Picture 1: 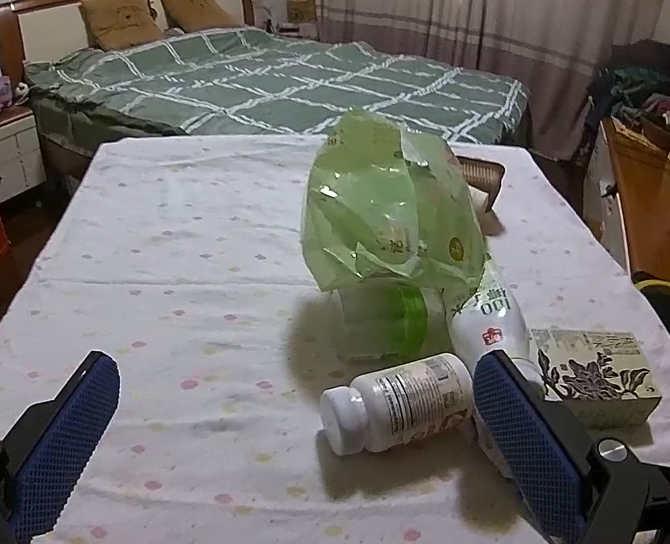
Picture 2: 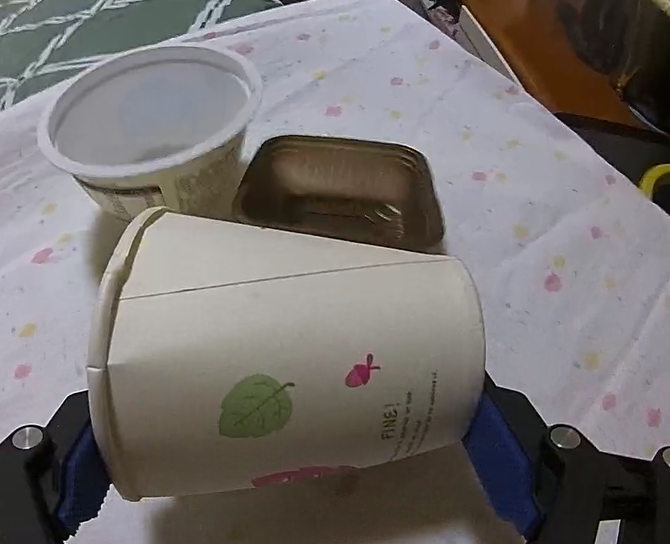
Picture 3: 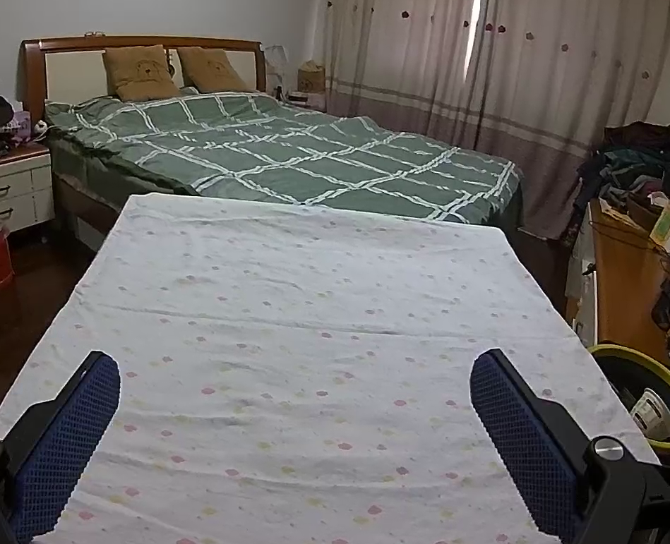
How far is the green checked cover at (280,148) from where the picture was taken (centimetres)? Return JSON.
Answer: {"answer_cm": 186.3}
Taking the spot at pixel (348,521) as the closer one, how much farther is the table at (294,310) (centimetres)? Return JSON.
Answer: {"answer_cm": 21.6}
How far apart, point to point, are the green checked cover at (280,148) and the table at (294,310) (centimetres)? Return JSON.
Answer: {"answer_cm": 151.3}
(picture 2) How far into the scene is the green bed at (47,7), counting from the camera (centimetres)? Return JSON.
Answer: {"answer_cm": 79.9}
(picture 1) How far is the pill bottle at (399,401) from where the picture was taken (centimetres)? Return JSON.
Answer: {"answer_cm": 23.0}
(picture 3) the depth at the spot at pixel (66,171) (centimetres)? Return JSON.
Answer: {"answer_cm": 167.2}
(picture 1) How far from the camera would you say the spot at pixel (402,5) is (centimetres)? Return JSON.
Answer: {"answer_cm": 283.0}
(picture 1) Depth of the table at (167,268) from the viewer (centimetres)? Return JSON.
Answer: {"answer_cm": 36.7}
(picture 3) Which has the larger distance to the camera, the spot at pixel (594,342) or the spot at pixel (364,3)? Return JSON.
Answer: {"answer": "spot at pixel (364,3)"}
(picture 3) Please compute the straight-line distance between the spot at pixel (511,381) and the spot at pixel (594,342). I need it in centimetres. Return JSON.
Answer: {"answer_cm": 100.4}
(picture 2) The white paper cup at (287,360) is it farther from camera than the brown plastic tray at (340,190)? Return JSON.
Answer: {"answer": false}
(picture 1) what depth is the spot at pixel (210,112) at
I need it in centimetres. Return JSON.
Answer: {"answer_cm": 125.7}
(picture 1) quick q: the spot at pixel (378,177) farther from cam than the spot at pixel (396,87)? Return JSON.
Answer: {"answer": false}
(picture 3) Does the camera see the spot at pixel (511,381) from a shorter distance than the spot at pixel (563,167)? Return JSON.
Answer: {"answer": true}
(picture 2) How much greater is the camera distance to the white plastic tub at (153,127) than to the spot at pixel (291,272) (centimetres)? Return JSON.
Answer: {"answer_cm": 8.2}
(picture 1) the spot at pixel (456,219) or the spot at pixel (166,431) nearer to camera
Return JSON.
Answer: {"answer": "spot at pixel (166,431)"}
